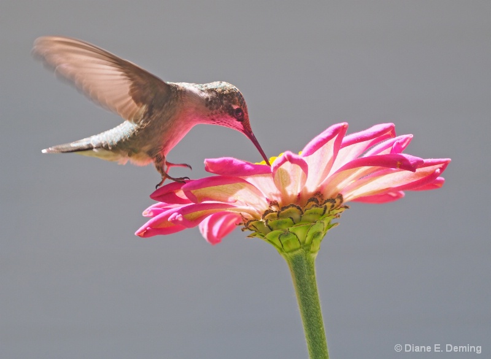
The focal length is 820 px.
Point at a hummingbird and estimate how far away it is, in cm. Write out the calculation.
Position in the image: (139, 104)
Endpoints: (32, 53), (268, 161)
Span in pixels = √((268 − 32)² + (161 − 53)²) = 260 px
Real span ≈ 9.5 cm
Depth = focal length × real span ÷ span in pixels = 820 × 9.5 ÷ 260 = 30.0 cm
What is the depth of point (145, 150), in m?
0.298
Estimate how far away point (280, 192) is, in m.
0.244
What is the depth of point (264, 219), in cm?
25.0
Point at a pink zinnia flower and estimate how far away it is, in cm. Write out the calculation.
Position in the image: (295, 189)
Endpoints: (135, 233), (447, 159)
Span in pixels = √((447 − 135)² + (233 − 159)²) = 321 px
Real span ≈ 9.6 cm
Depth = focal length × real span ÷ span in pixels = 820 × 9.6 ÷ 321 = 24.5 cm
